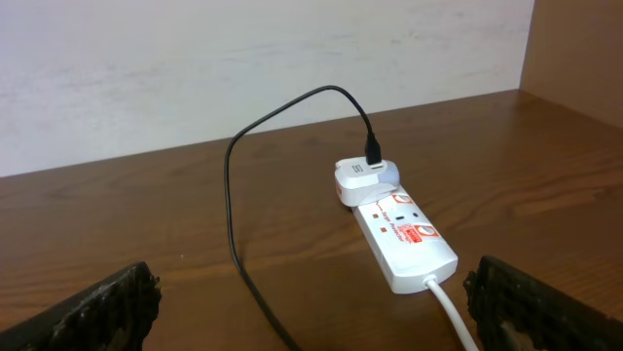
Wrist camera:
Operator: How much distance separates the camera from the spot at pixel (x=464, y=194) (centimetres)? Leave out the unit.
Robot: 38.5
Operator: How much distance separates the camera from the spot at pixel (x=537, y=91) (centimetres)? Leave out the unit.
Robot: 61.6
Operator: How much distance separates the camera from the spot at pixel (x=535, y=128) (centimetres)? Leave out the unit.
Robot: 50.4
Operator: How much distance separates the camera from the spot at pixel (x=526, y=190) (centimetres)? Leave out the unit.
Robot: 37.9
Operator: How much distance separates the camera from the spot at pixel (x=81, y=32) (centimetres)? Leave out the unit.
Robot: 48.3
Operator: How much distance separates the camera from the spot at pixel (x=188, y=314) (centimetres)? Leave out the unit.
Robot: 28.5
